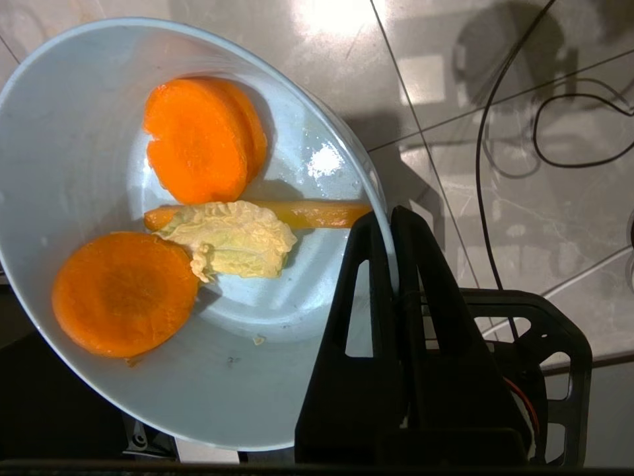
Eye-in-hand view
What's the spatial distance between point (507, 42) and point (609, 432), in meters?
Answer:
Around 0.639 meters.
Would you say point (310, 82) sits under 1 meter away from the camera? Answer yes or no.
Answer:
Yes.
Can you tell how far point (507, 42) is from the camera, in meters?
Answer:
Around 0.583 meters.
Camera-to-point (414, 192) range, in meters?
Answer:
Around 0.729 meters.
camera to point (353, 23) distance pls
Answer in meters.
Answer:
Around 0.622 meters.
Say the depth of point (569, 270). Answer in meters.
Answer:
Around 0.723 meters.
How far away from the viewer does point (609, 432) sit, in meters?
Answer:
Around 0.656 meters.
Calculate the distance from point (629, 94) to point (414, 192). Answer in meters.
Answer:
Around 0.346 meters.
